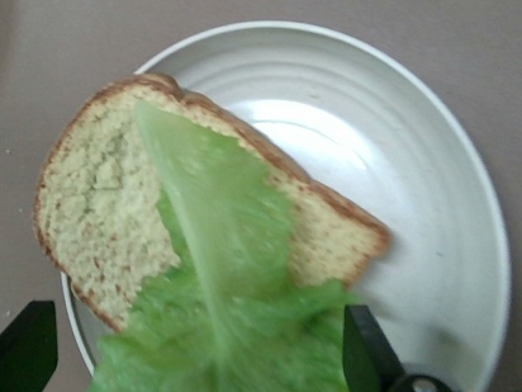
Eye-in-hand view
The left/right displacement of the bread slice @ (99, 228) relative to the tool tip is 0.051 m left.
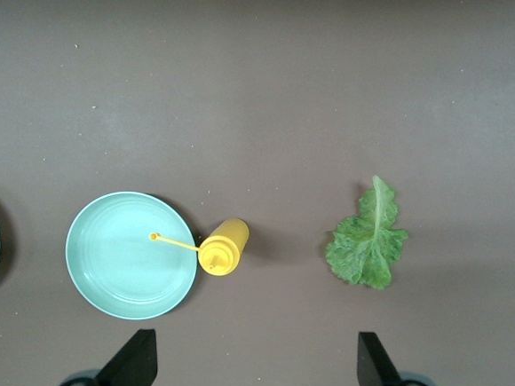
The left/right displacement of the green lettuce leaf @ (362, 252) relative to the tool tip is 0.134 m right.
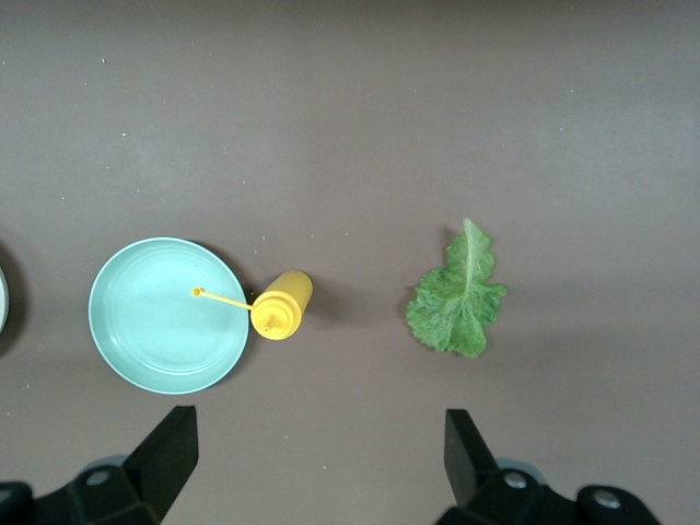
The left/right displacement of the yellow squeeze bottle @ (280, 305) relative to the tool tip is 0.054 m left.
